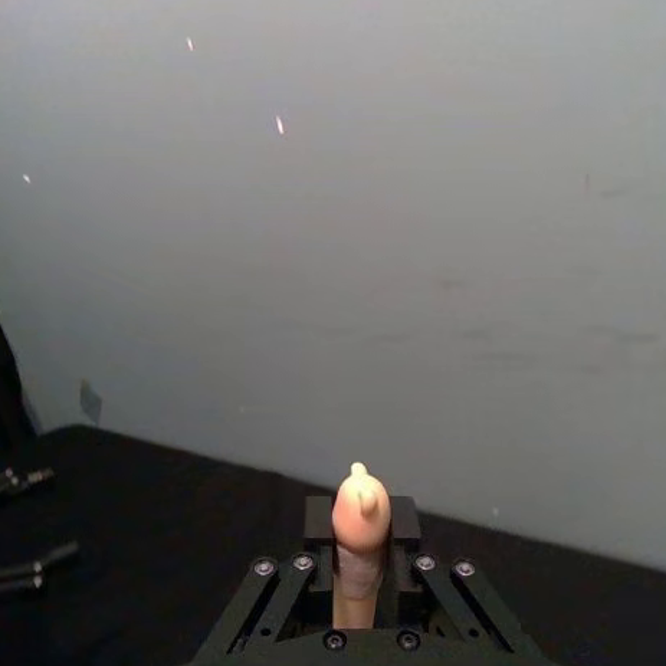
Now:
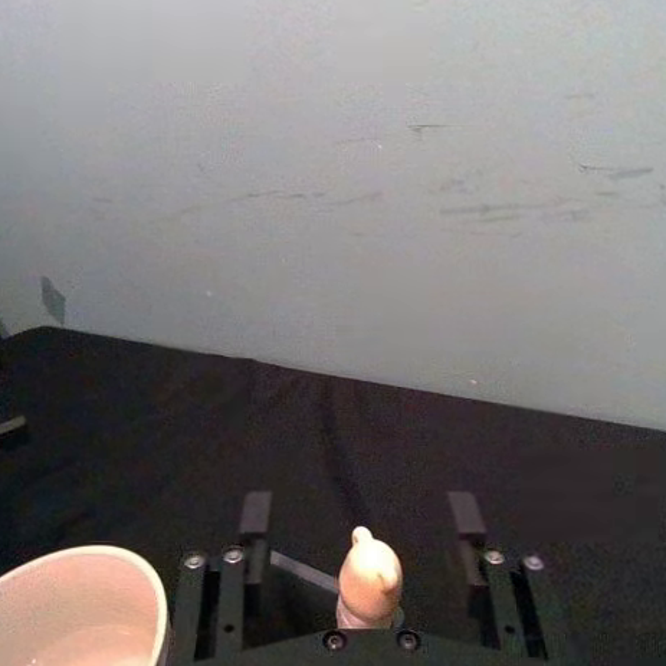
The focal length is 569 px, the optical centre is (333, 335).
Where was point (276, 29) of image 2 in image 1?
[318, 193]
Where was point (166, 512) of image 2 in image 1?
[199, 634]
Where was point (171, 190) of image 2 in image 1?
[214, 315]
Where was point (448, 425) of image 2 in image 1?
[470, 553]
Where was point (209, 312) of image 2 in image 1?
[241, 425]
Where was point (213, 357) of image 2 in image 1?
[243, 468]
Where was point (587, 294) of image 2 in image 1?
[600, 438]
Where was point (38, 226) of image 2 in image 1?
[84, 335]
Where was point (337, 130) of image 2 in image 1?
[369, 279]
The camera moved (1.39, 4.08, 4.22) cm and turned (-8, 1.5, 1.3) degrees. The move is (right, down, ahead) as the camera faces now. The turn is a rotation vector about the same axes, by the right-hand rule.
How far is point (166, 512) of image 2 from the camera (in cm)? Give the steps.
In image 1: (199, 634)
Lens distortion: small
With the camera's turn undone = (199, 634) rotated by (8, -1.5, -1.3) degrees = (197, 543)
Shift in x = 197 - 166 = 31 px
Pixels from centre = 197 - 333 = -136 px
Depth = (focal length * move right - pixels from centre * move ahead) / shift = (569 * 1.39 - (-136) * 4.22) / 31 = (790.91 - (-573.92)) / 31 = 1364.83 / 31 = 44.0 cm
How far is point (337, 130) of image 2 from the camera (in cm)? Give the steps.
In image 1: (369, 279)
Lens distortion: small
With the camera's turn undone = (369, 279) rotated by (8, -1.5, -1.3) degrees = (353, 197)
Shift in y = 197 - 130 = 67 px
Pixels from centre = 197 - 335 = -138 px
Depth = (focal length * move down - pixels from centre * move ahead) / shift = (569 * 4.08 - (-138) * 4.22) / 67 = (2321.52 - (-582.36)) / 67 = 2903.88 / 67 = 43.3 cm
